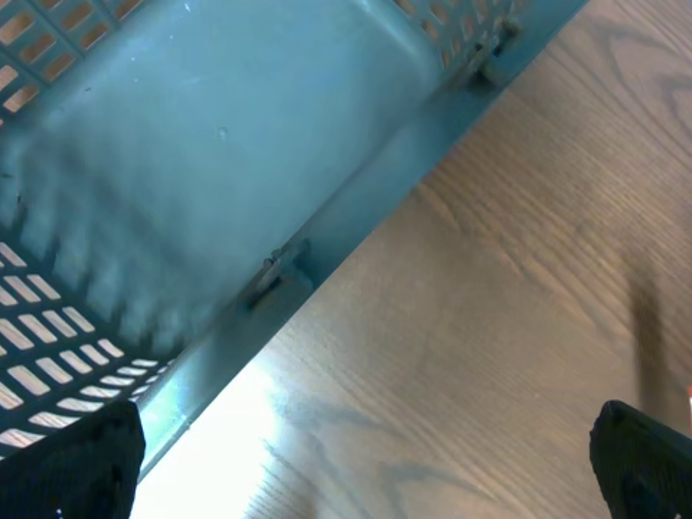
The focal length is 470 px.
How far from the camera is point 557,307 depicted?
431 mm

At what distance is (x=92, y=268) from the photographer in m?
0.41

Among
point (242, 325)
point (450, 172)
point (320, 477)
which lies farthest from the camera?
point (450, 172)

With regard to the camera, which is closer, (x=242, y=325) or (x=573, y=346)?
(x=242, y=325)

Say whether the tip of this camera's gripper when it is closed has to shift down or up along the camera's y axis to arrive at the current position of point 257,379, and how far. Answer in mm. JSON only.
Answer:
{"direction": "down", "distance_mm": 71}

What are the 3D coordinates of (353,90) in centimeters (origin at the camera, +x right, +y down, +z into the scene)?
(0.8, -15.6, 43.0)

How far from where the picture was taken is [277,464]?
407 millimetres

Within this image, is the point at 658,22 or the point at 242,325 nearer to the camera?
the point at 242,325

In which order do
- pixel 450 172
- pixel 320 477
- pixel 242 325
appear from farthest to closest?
pixel 450 172
pixel 320 477
pixel 242 325

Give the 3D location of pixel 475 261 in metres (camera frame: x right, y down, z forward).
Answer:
(0.120, 0.002, 0.430)

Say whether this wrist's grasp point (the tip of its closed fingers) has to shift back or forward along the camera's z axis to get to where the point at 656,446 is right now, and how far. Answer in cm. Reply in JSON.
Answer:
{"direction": "back", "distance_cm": 2.2}

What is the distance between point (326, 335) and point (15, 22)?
1.103ft

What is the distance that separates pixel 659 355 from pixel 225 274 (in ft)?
1.35

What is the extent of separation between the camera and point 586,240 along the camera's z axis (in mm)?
438

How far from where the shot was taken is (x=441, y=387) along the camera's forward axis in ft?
1.38

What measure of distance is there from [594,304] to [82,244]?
1.524 ft

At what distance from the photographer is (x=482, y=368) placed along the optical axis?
0.42 meters

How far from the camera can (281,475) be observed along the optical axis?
0.41 metres

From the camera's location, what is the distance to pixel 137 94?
419 mm

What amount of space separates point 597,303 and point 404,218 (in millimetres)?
202

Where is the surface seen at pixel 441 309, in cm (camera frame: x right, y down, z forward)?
(8.8, 4.5, 42.5)

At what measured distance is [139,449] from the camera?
0.10 meters

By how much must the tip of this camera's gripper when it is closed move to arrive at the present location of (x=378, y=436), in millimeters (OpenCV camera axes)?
(26, 122, 318)

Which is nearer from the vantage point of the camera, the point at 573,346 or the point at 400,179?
the point at 400,179

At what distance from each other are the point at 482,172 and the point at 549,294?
0.13 meters

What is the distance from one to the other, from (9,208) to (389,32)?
1.211 ft

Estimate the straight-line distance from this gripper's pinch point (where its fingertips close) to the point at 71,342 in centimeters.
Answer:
33.0
